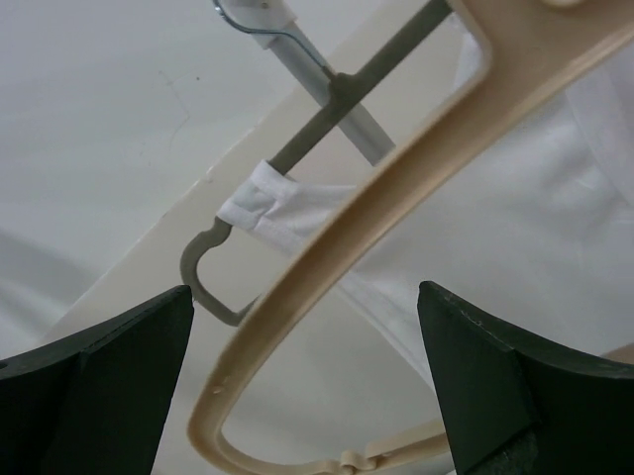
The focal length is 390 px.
Q: is the spot at (401, 315) nearer to camera compared to the spot at (98, 73)
A: No
B: Yes
A: B
Q: distance the spot at (325, 24) and the spot at (9, 99)
A: 42.2 centimeters
B: 29.7 centimeters
C: 60.0 centimeters
D: 85.4 centimeters
A: A
Q: Determine whether the spot at (158, 24) is positioned at a distance of less than 30 centimeters from the camera.
A: Yes
B: No
A: B
Q: Estimate how far from the lens the spot at (325, 24) is.
A: 39.3 centimeters
B: 26.3 centimeters
A: A
Q: Between the spot at (98, 73) and the spot at (158, 24), how far is it?
A: 16.8 centimeters
B: 9.8 centimeters
A: B
